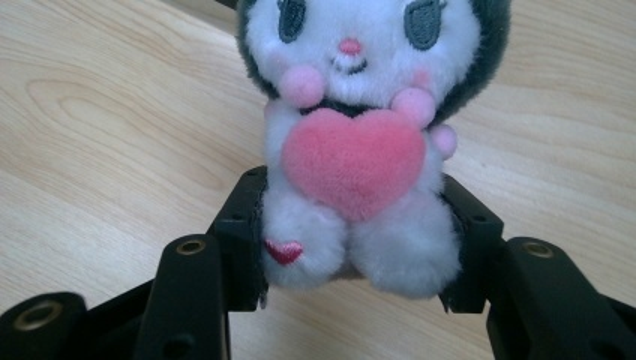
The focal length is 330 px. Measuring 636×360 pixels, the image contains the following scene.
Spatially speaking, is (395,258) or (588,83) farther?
(588,83)

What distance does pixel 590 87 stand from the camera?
7.36 inches

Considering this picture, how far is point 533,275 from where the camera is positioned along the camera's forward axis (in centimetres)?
6.1

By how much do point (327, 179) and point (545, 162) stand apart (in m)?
0.169

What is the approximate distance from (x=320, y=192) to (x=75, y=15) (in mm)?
209

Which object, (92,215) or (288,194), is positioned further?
(92,215)

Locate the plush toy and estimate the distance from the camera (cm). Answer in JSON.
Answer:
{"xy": [359, 150], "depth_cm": 6.7}

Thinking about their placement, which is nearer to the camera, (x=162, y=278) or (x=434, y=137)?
(x=162, y=278)

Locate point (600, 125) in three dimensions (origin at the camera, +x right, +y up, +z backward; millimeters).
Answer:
(162, 31, -185)

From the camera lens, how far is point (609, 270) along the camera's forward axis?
0.573ft

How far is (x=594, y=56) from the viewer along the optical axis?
0.621 feet

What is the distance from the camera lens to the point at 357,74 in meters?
0.072

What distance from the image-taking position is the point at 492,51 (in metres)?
0.073

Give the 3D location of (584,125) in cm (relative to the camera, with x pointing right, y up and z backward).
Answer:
(15.2, 3.1, -18.4)

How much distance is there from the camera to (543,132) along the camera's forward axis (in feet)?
0.598

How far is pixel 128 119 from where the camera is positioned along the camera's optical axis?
17.8cm

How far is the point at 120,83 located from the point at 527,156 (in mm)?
231

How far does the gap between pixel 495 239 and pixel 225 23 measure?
0.181 meters
